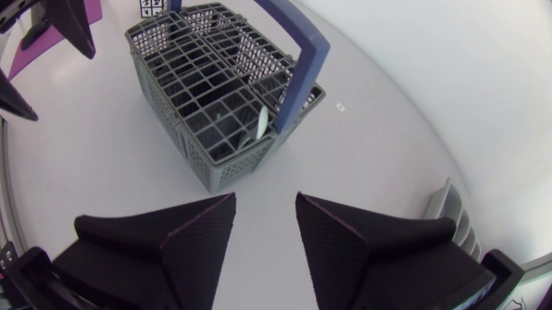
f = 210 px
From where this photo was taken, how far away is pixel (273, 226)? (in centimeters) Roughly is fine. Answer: About 27 cm from the camera.
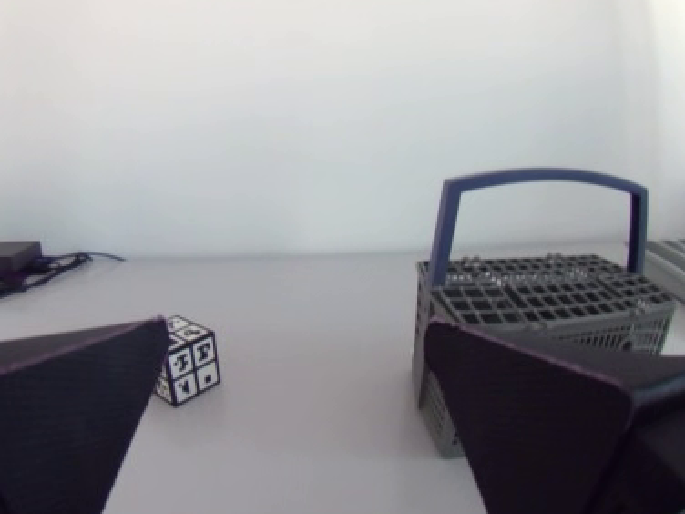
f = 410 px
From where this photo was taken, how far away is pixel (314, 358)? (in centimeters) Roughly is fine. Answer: About 45 cm from the camera.
